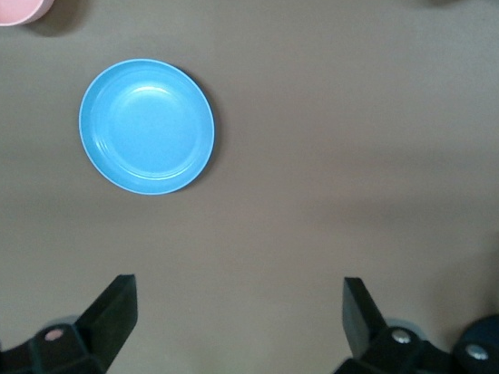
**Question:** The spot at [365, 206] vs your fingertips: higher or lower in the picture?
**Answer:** higher

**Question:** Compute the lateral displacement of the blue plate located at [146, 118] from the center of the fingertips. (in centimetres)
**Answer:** 16.3 left

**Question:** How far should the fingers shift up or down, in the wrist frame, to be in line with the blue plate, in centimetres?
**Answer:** 7.7 up

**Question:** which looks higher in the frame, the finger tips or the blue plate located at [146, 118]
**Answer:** the blue plate located at [146, 118]

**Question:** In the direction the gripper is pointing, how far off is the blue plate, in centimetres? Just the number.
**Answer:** 36.9

